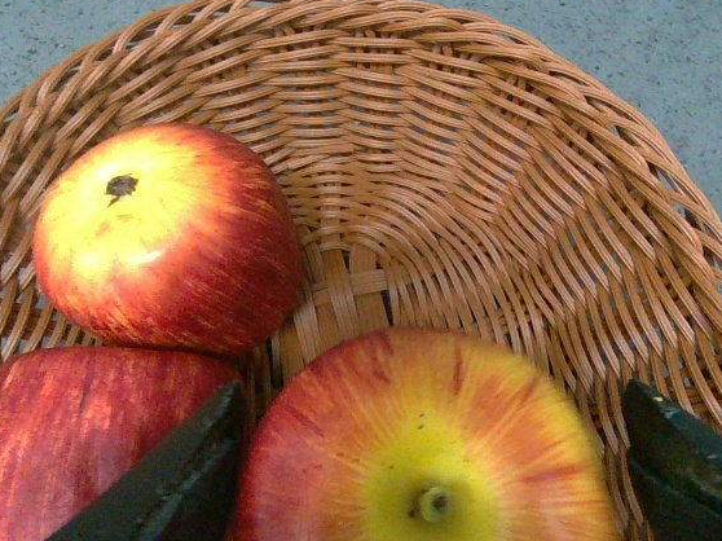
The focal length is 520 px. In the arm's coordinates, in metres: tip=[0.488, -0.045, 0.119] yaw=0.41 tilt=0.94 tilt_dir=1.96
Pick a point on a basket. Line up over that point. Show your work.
Basket: at (475, 189)
Spot straight below the gripper: (423, 389)
Error right in the image: about 0.032 m
Error up in the image: about 0.093 m
Image right, in the arm's axes = (cos(yaw), sin(yaw)) = (cos(0.41), sin(0.41)) = (0.917, 0.399)
Image up, in the arm's axes = (-sin(yaw), cos(yaw)) = (-0.399, 0.917)
Move = error right * image right + error up * image up = 0.032 * (0.917, 0.399) + 0.093 * (-0.399, 0.917) = (-0.008, 0.098) m
Target = tip + move = (0.488, -0.045) + (-0.008, 0.098) = (0.480, 0.053) m
Distance to move = sqrt((-0.008)^2 + 0.098^2) = 0.098 m
Lined up before the move (within 0.02 m)? 0.098 >= 0.02, so no
